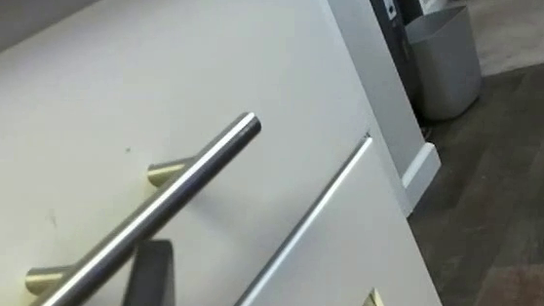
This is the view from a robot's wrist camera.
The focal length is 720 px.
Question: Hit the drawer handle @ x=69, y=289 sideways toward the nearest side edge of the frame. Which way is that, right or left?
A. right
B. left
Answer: B

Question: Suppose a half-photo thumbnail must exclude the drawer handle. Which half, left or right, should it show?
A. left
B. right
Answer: B

